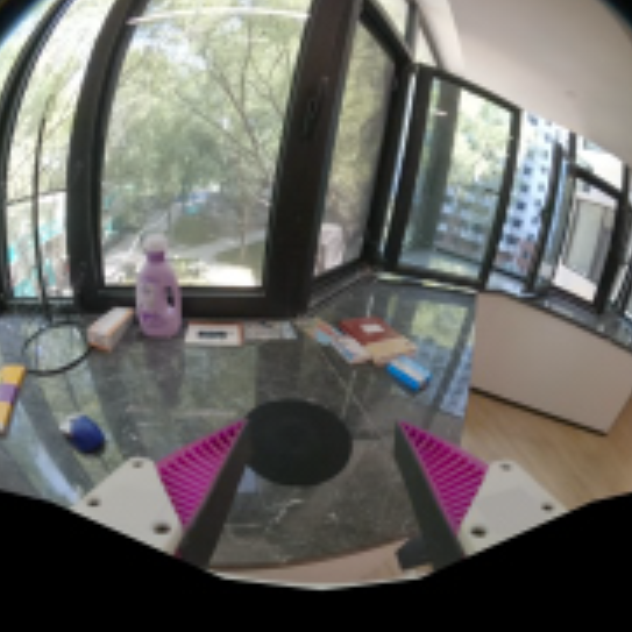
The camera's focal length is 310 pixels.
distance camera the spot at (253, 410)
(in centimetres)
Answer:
59.7 centimetres
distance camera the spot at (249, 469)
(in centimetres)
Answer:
46.4 centimetres
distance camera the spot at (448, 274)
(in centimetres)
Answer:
155.0 centimetres
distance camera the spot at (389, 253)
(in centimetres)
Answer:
150.0 centimetres
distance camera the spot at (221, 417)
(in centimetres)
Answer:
56.3 centimetres
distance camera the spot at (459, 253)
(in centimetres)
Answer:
153.5 centimetres
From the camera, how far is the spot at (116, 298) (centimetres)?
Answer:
77.3 centimetres
